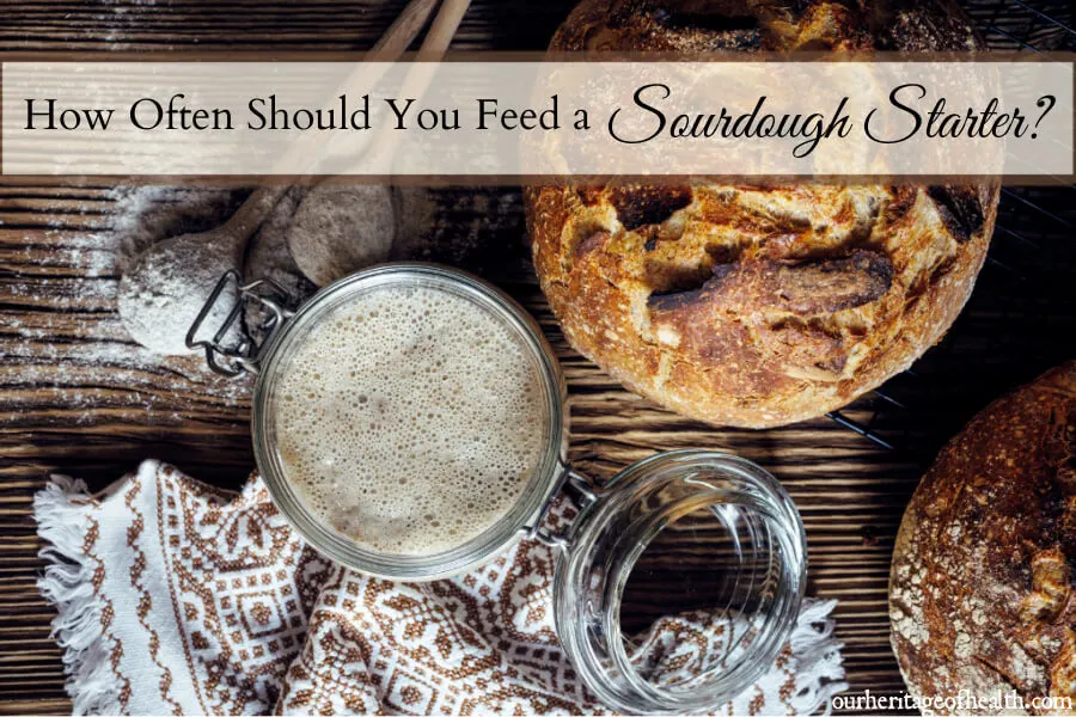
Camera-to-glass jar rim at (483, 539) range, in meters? 0.401 m
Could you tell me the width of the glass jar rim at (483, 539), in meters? 0.097 m
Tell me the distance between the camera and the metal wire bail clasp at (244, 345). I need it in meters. 0.425 m
